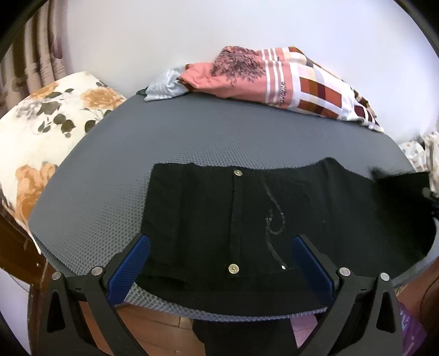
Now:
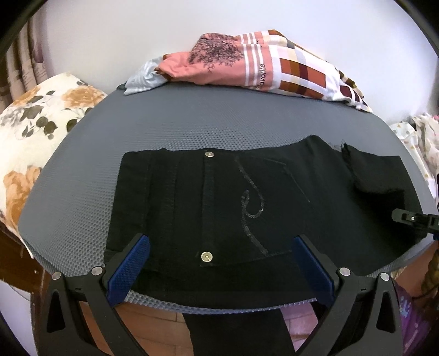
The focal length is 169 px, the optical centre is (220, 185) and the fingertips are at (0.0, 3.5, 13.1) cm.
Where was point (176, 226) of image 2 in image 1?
[205, 239]
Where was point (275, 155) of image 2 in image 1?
[295, 176]
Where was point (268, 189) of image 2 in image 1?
[289, 208]
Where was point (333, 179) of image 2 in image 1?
[345, 201]
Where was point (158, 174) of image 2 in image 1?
[189, 188]
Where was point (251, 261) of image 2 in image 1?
[272, 274]
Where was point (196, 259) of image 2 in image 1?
[223, 270]
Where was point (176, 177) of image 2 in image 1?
[206, 193]
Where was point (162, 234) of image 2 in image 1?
[192, 246]
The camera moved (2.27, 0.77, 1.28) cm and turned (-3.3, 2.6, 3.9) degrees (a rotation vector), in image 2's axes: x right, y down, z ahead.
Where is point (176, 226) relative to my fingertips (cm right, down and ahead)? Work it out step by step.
Same point in image 1: (205, 239)
Lens distortion: too large to triangulate
Depth by eye: about 15.0 cm
Right of the camera: about -4.1 cm
Down from the camera: about 3.8 cm
Offset = (right, down, depth) - fingertips = (-4.1, 3.8, 15.0) - (0.0, 3.5, 13.1) = (-4.1, 0.3, 1.9) cm
Between the fingers? no
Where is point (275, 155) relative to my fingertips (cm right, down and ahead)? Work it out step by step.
Same point in image 1: (295, 176)
Lens distortion: too large to triangulate
Depth by eye: about 22.6 cm
Right of the camera: about 7.8 cm
Down from the camera: about -4.2 cm
Offset = (right, down, depth) - fingertips = (7.8, -4.2, 22.6) - (0.0, 3.5, 13.1) = (7.8, -7.7, 9.5) cm
Between the fingers? no
